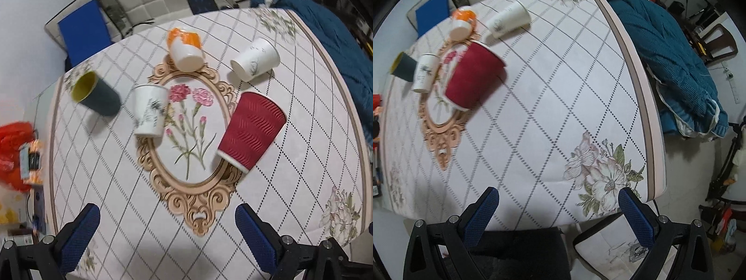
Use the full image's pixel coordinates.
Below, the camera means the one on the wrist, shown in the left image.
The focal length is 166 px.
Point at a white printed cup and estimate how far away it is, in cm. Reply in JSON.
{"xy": [150, 110], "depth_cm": 27.4}
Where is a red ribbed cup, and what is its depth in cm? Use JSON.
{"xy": [251, 129], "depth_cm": 20.9}
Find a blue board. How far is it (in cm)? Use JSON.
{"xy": [84, 34], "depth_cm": 69.7}
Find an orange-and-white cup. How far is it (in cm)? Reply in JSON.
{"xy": [185, 49], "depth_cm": 26.8}
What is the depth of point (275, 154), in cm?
25.2
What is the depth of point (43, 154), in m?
0.420
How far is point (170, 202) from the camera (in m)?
0.297
